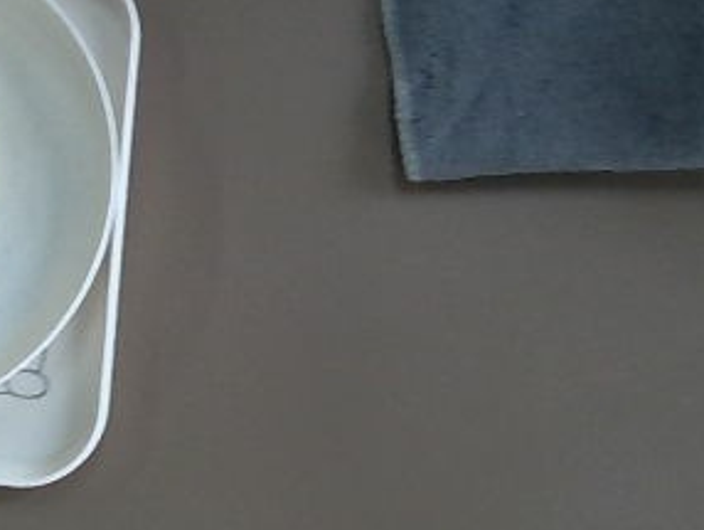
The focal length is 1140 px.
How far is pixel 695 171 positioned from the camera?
0.450 meters

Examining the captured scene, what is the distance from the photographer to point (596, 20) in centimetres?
45.6

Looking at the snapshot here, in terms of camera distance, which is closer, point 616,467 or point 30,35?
point 616,467

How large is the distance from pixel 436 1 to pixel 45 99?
163 mm

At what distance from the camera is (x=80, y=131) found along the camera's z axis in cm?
45.7

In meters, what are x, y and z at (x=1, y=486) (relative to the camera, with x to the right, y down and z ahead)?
(-0.145, 0.091, 0.455)

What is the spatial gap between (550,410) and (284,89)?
16.6 centimetres

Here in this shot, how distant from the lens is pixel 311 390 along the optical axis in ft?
1.476

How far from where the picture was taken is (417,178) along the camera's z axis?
452mm

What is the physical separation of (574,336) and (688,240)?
55 mm

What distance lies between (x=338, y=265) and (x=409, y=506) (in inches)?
3.90

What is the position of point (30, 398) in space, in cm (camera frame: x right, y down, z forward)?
(-13.2, 5.5, 45.7)

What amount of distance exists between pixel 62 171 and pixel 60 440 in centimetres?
11.0

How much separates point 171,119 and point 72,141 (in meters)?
0.041

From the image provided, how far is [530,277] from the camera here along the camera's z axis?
44.9 cm

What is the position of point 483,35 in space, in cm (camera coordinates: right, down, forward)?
(5.0, -8.9, 45.8)

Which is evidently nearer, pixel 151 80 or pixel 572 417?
pixel 572 417

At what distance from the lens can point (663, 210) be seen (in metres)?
0.449

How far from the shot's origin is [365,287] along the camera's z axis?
0.454 m

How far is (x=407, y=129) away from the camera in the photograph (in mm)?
451
